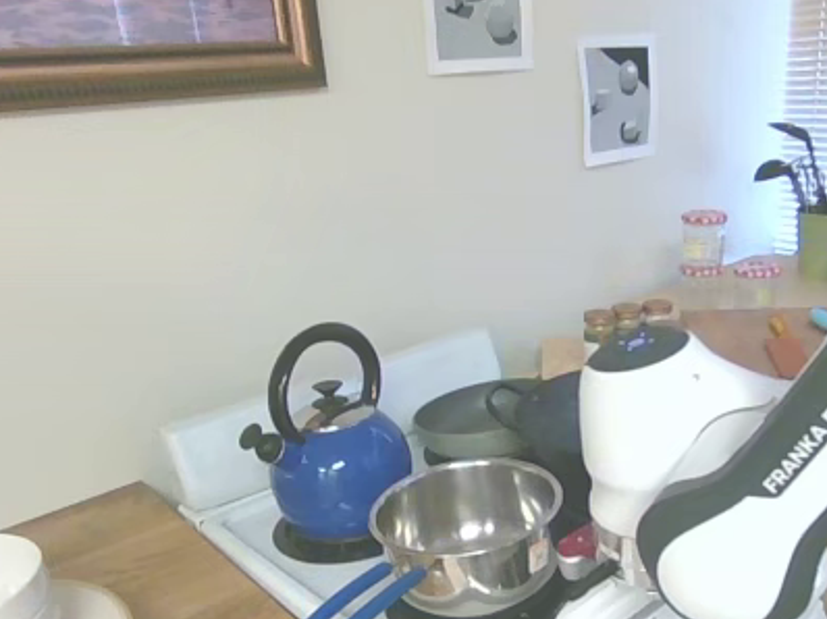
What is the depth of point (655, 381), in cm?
50.5
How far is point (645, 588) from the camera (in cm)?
58.1
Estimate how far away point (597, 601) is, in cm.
58.0
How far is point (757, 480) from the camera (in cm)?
40.5
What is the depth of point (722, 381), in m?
0.506
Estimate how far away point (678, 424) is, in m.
0.518
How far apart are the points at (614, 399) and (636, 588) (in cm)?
15.7
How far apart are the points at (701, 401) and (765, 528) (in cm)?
12.0
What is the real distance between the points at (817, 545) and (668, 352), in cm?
15.6
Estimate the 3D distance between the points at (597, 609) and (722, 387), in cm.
18.3
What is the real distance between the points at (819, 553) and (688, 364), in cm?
14.7
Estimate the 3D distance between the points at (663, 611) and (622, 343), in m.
0.218
